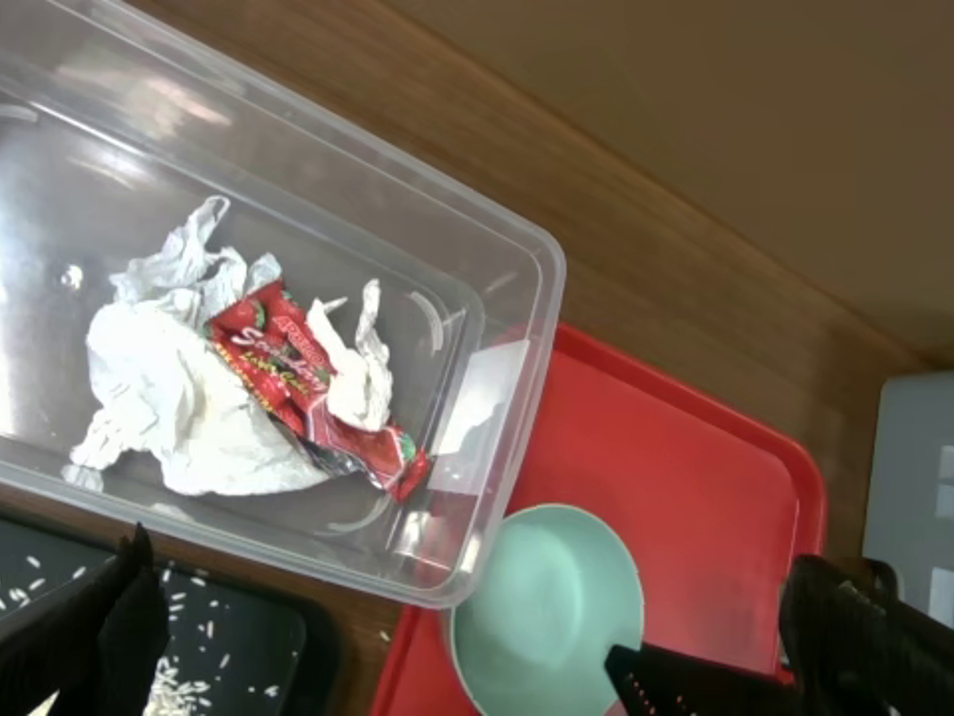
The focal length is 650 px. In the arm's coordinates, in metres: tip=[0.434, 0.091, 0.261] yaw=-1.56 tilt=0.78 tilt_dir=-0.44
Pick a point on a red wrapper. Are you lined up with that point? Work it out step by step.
Red wrapper: pixel (305, 378)
Where the gripper would land if lowered vertically: (271, 530)
Gap right in the picture ≈ 0.010 m
Gap up in the picture ≈ 0.077 m
Picture right, in the arm's axes = (cos(yaw), sin(yaw)) = (cos(-1.56), sin(-1.56)) = (0.011, -1.000)
Picture up, in the arm's axes = (-sin(yaw), cos(yaw)) = (1.000, 0.011)
Move = gap right × picture right + gap up × picture up = 0.010 × (0.011, -1.000) + 0.077 × (1.000, 0.011) = (0.077, -0.009) m
Target = tip + move = (0.434, 0.091) + (0.077, -0.009) = (0.511, 0.082) m
Distance to move = √(0.077² + (-0.009)²) = 0.078 m
Lined up (within 0.02 m)? 0.078 ≥ 0.02, so no
